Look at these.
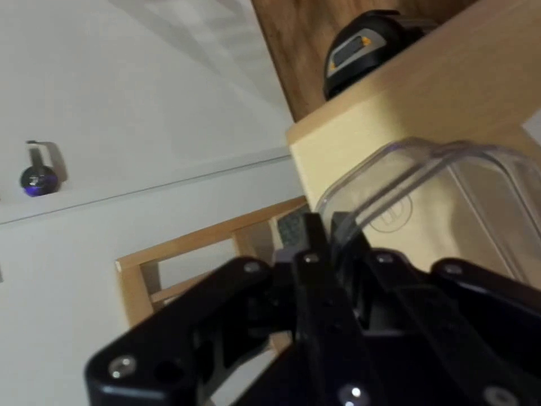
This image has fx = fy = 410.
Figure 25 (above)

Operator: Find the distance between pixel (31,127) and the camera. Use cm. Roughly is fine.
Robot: 111
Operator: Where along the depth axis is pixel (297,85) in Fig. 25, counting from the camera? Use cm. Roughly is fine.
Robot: 163
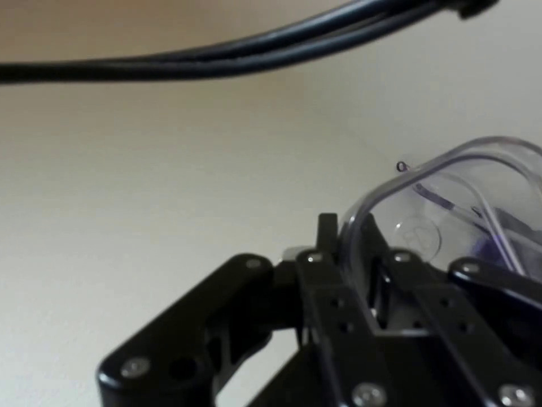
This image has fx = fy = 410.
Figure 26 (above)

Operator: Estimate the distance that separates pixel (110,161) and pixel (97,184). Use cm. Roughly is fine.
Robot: 8
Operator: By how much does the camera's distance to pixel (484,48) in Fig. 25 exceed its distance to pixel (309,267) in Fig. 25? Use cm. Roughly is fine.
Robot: 21
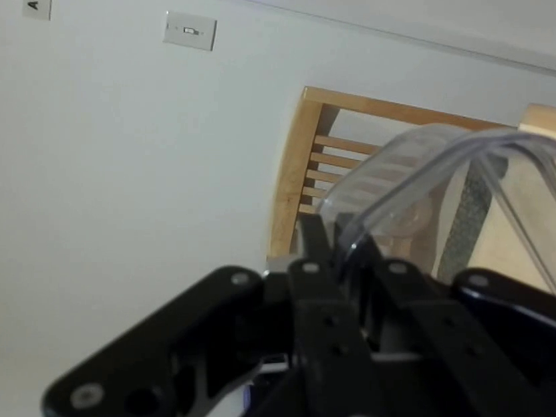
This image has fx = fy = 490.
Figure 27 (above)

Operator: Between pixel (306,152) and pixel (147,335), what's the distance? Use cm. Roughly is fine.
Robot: 115
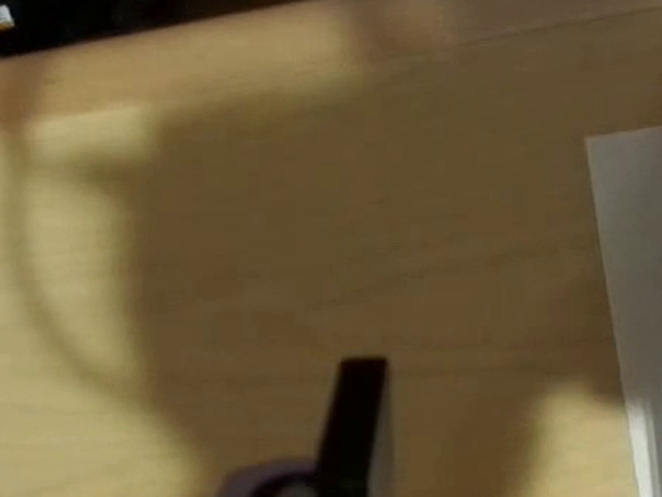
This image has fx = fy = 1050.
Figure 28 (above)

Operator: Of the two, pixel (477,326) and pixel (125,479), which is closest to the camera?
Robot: pixel (477,326)
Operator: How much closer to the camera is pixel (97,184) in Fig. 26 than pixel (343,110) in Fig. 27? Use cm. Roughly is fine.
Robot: 17
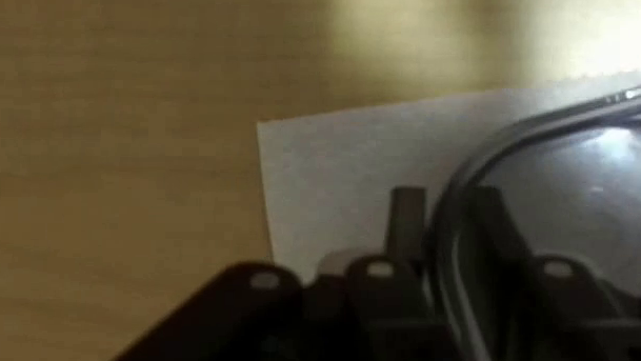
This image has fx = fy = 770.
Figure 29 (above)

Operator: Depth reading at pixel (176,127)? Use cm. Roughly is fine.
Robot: 20
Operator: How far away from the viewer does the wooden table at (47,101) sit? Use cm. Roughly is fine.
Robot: 21
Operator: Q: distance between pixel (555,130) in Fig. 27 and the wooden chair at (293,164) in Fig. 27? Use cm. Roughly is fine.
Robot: 73
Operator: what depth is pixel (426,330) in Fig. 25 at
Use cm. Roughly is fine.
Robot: 9
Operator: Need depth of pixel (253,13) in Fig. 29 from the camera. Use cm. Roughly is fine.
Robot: 20
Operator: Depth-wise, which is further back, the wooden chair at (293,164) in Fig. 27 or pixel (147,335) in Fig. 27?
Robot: wooden chair at (293,164) in Fig. 27
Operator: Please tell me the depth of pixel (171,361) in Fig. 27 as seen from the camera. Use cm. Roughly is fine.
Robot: 9
